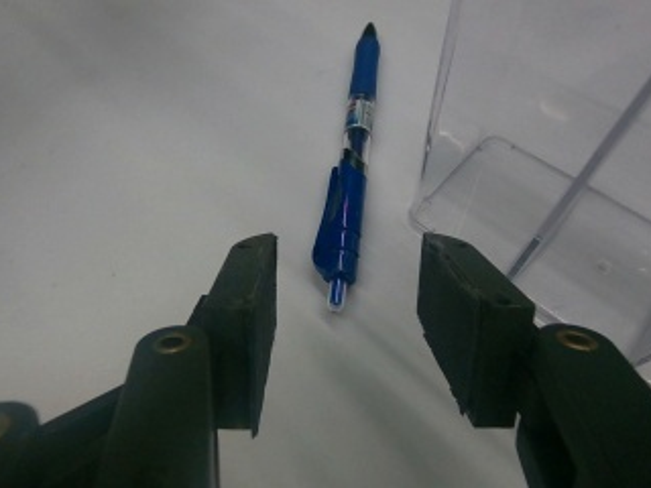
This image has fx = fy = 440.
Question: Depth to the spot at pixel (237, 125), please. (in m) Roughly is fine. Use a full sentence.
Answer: From the lens, the spot at pixel (237, 125) is about 0.19 m away.

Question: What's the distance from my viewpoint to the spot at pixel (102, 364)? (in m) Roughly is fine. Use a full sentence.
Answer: The depth at the spot at pixel (102, 364) is 0.14 m.

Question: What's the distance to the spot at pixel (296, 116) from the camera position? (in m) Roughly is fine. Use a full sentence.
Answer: The spot at pixel (296, 116) appears at a camera distance of 0.20 m.

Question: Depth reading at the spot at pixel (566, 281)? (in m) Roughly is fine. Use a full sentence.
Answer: The spot at pixel (566, 281) sits 0.15 m from the camera.

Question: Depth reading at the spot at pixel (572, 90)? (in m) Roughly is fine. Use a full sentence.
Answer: The depth at the spot at pixel (572, 90) is 0.20 m.

